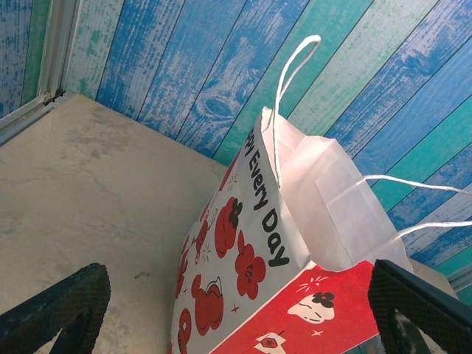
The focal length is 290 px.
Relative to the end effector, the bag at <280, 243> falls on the right.
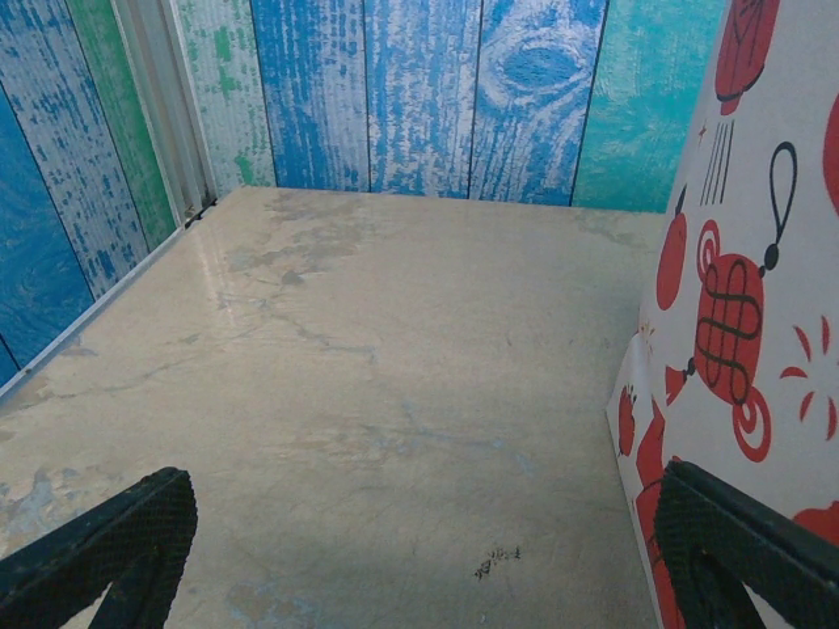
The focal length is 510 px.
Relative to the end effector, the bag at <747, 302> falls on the right.
